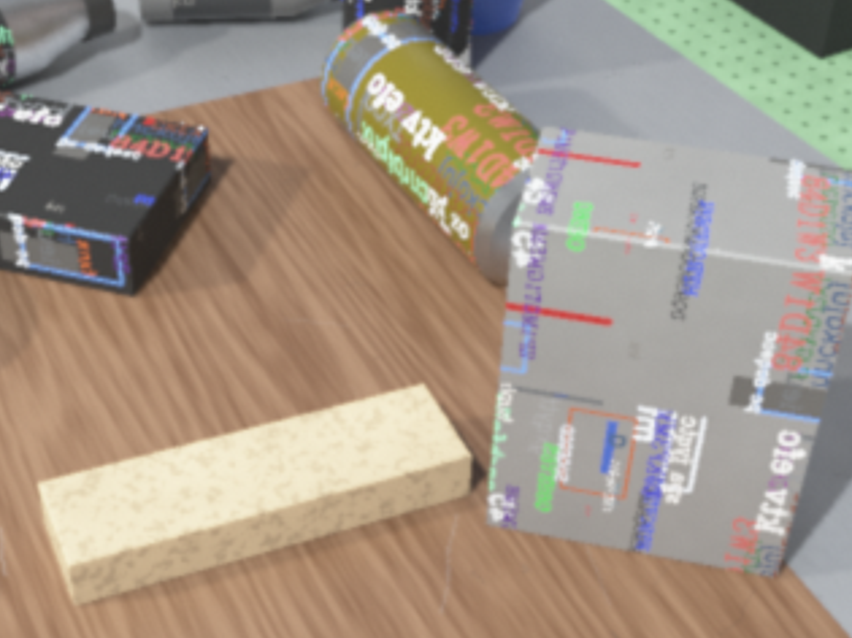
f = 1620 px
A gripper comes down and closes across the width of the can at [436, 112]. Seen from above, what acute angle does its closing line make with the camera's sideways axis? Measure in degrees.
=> 31
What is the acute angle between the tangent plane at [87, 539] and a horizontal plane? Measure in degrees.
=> 0
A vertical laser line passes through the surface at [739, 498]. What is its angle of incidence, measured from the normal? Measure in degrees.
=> 90
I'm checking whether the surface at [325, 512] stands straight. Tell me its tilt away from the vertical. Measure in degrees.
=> 0
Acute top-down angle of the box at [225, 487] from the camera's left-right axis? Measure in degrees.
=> 24
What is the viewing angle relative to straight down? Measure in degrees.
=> 52
